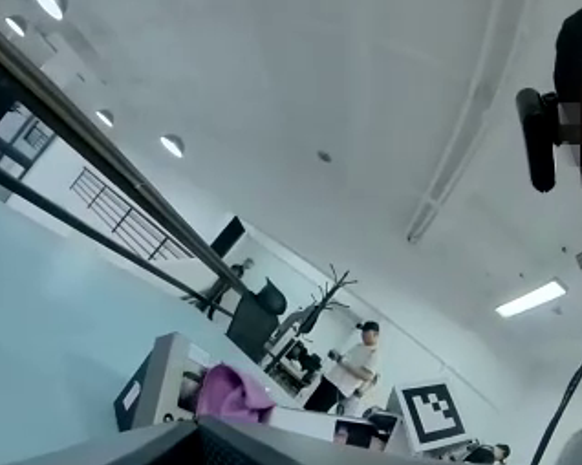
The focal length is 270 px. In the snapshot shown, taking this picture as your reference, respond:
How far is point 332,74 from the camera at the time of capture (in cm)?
315.4

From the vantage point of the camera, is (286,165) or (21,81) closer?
(21,81)

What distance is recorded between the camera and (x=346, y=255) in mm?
5090

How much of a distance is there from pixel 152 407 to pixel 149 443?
0.414 ft

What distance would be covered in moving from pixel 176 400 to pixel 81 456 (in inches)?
5.88

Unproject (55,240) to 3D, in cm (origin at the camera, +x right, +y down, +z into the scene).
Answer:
(-52.1, 0.1, 47.7)

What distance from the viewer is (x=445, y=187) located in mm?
3415

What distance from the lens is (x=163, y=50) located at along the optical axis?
3756 mm

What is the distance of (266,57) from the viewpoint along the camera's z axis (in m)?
3.322

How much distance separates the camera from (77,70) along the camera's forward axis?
443.5cm

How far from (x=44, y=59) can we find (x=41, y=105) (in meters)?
6.399

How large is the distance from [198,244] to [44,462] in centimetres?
117.6

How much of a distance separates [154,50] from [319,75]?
2.720 meters

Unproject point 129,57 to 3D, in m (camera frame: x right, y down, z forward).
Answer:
(-2.642, -3.314, 4.102)

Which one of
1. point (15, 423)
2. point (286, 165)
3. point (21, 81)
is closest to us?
point (15, 423)

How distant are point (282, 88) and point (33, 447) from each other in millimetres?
4071

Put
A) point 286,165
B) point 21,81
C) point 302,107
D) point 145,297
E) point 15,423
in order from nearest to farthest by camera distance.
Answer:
point 15,423
point 21,81
point 145,297
point 302,107
point 286,165

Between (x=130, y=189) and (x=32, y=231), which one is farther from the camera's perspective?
(x=130, y=189)

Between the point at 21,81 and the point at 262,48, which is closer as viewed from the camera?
the point at 21,81

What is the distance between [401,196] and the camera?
4043 mm

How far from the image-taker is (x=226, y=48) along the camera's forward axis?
11.181ft

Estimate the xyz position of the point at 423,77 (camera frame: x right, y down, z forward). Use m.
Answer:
(1.361, -1.517, 2.670)

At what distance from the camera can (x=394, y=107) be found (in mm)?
3105
